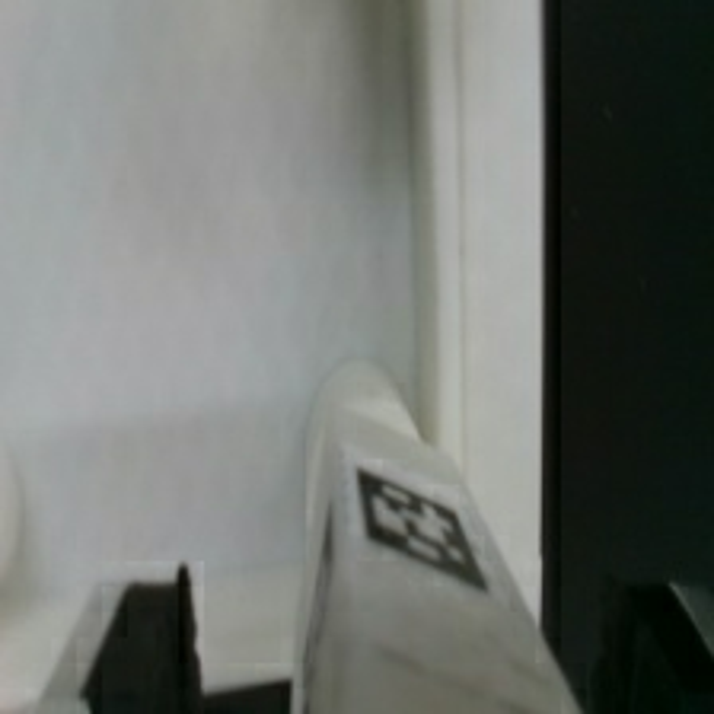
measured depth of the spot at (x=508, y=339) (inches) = 5
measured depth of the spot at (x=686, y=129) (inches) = 6
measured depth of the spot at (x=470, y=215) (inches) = 5
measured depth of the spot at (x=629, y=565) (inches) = 7
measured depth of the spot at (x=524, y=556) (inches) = 5
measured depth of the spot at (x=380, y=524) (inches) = 3
